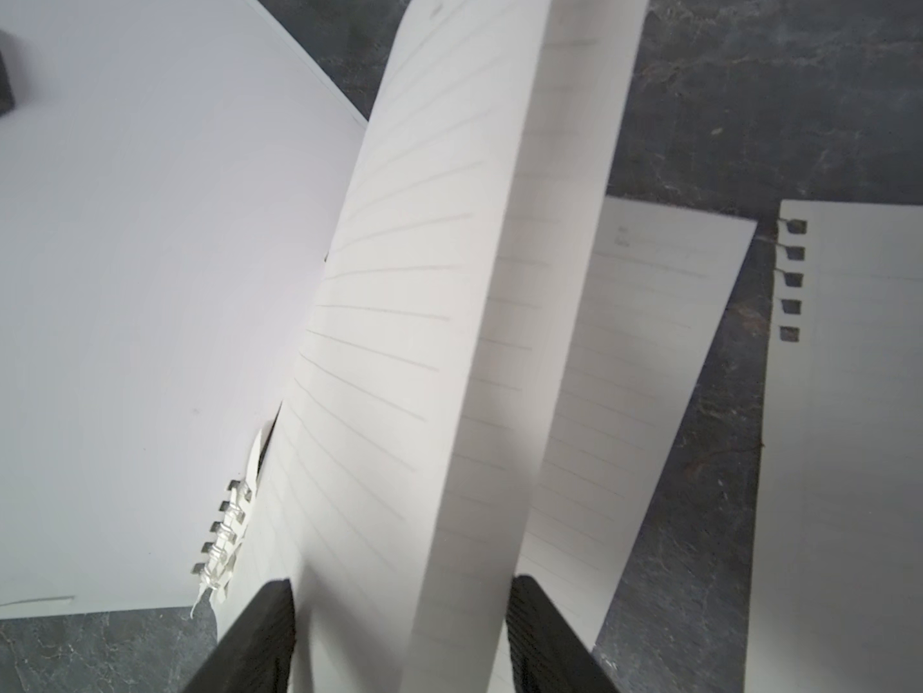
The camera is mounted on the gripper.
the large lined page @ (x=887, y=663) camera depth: 135 mm
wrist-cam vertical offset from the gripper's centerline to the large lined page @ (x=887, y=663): down: 49 mm
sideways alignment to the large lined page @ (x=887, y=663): right: 152 mm
